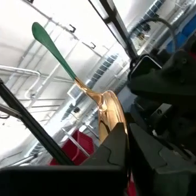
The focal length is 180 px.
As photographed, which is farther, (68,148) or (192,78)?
(68,148)

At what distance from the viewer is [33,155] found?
14.169 ft

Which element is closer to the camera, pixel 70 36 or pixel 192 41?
pixel 192 41

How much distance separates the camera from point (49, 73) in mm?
3524

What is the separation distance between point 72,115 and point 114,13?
126.40 inches

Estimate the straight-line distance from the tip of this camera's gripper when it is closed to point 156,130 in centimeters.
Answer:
11.5

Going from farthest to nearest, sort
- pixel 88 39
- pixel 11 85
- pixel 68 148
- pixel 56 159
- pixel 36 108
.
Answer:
1. pixel 36 108
2. pixel 88 39
3. pixel 11 85
4. pixel 68 148
5. pixel 56 159

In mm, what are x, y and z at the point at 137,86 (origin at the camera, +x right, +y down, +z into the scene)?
(33, -9, 145)

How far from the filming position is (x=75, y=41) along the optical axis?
3.369m

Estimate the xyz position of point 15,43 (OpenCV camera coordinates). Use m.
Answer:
(-1.128, -0.749, 2.511)

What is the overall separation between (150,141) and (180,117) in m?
0.135

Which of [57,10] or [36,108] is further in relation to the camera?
[36,108]

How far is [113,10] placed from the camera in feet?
6.107

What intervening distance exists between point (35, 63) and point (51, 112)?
1748mm

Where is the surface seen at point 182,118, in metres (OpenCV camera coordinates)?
(0.095, 0.023, 0.191)

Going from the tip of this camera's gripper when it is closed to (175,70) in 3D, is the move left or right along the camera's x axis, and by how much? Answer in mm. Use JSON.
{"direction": "right", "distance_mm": 57}

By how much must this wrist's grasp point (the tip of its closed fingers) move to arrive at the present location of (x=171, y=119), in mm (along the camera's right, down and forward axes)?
(67, 6, 90)

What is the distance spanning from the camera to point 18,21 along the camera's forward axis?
2.301m

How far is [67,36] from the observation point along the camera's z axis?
3.123 metres

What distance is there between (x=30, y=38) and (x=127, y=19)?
197.3 centimetres

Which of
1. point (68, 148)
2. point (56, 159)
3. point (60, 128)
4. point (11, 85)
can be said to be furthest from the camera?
point (60, 128)

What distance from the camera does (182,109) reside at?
18.6cm

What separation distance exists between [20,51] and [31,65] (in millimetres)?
421

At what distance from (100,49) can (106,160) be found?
14.099 ft

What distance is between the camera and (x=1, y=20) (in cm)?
214.4

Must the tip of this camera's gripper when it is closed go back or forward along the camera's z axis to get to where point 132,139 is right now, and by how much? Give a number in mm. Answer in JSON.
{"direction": "back", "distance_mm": 21}

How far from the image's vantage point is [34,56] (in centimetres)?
296.4
